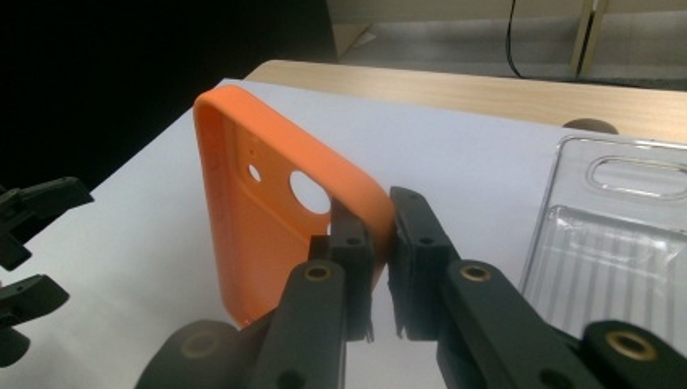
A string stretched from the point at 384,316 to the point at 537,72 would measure 153.0 cm.
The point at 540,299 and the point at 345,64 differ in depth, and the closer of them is the point at 540,299.
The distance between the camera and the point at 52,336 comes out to 34.3 cm.
